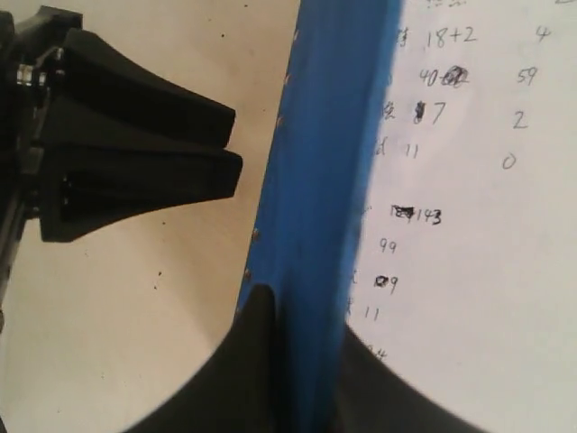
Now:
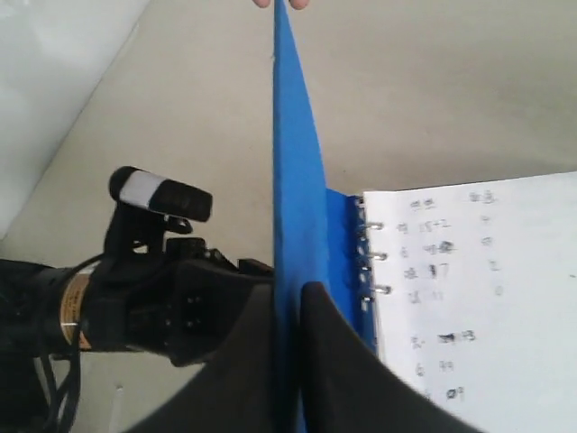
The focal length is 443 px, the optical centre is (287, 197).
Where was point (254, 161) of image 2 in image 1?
out of view
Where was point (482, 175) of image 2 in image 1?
out of view
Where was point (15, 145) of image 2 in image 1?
out of view
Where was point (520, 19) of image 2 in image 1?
out of view
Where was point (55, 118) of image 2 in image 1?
out of view
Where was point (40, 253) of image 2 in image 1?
out of view
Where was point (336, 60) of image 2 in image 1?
out of view
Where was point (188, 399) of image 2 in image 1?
on the gripper
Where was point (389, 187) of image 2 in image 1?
out of view
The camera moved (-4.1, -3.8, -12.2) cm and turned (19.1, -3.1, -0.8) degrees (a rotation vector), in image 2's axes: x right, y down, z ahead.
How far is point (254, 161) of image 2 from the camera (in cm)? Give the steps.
Match in image 1: out of view, so can't triangulate
Depth by eye ≈ 46.7 cm
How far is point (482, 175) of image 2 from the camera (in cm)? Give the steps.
Match in image 1: out of view, so can't triangulate
Depth by eye ≈ 31.4 cm
